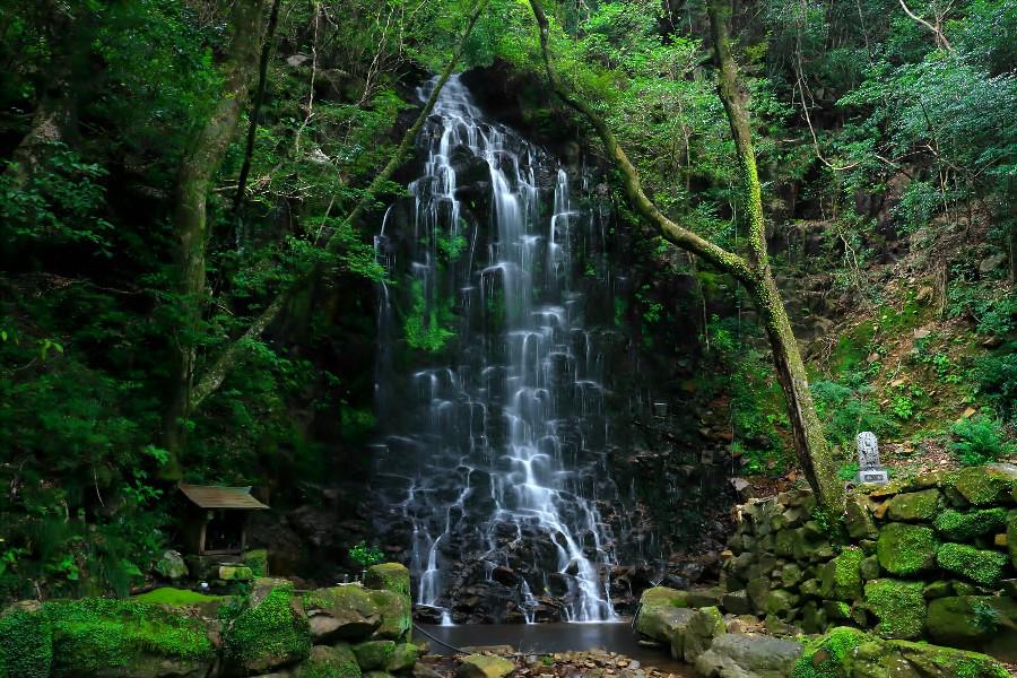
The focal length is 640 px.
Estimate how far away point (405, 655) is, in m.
6.223
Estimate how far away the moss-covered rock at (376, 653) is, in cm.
589.1
